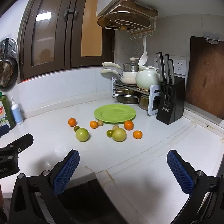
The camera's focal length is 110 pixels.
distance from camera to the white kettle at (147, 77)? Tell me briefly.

0.500 metres.

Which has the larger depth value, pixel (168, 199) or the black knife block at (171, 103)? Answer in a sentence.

My answer is the black knife block at (171, 103).

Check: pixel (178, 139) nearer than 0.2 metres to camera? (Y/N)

N.

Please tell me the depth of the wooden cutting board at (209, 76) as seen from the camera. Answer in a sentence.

It's roughly 0.321 metres from the lens.

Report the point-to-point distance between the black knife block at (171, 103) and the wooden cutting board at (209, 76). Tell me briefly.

Approximately 0.261 metres.

